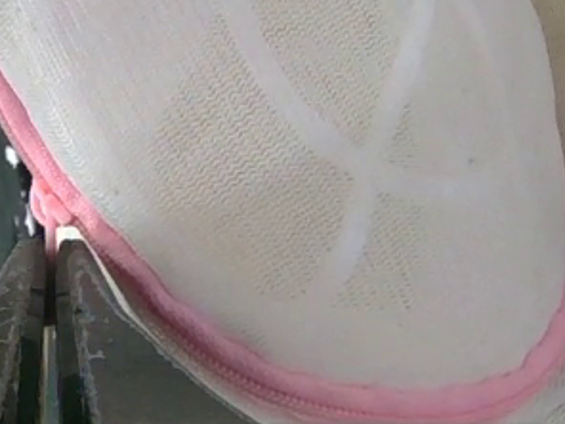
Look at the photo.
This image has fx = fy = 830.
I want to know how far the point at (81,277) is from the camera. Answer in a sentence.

The point at (81,277) has a depth from the camera of 11.8 centimeters.

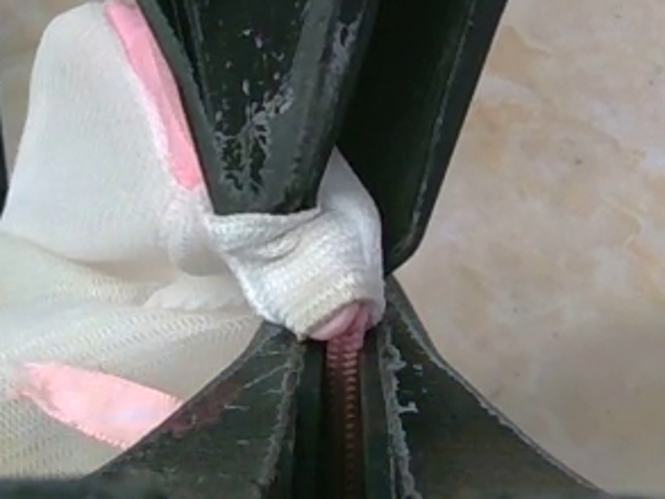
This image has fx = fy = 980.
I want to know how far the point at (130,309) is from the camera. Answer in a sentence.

The point at (130,309) has a depth from the camera of 15.9 centimeters.

